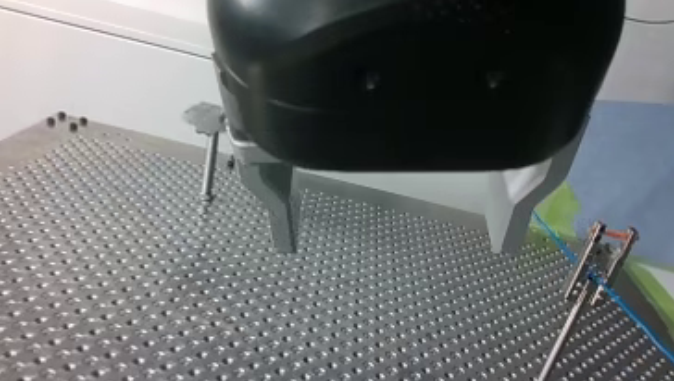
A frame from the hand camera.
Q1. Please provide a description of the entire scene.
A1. A black gripper body with two grey fingers extends from the top of the view over a perforated metal table. A metal post with a flat, irregular top stands on the left, while another post with a clamp-like fitting stands on the right beside a thin cable. Several small dark objects rest near the far left corner of the table, and pale surfaces are visible in the background.

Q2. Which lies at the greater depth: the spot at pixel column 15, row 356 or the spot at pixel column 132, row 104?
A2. Of the two, the spot at pixel column 15, row 356 and the spot at pixel column 132, row 104, the farther is the spot at pixel column 132, row 104.

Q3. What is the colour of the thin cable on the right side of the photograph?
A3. Bright blue.

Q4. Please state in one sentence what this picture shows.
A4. The picture shows a dark, rounded gripper with two grey fingers above a metal surface covered in a grid of holes, with metal posts standing on it.

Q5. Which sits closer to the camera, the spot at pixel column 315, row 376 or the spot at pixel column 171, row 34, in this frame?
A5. Of the spot at pixel column 315, row 376 and the spot at pixel column 171, row 34, nearest the camera position is the spot at pixel column 315, row 376.

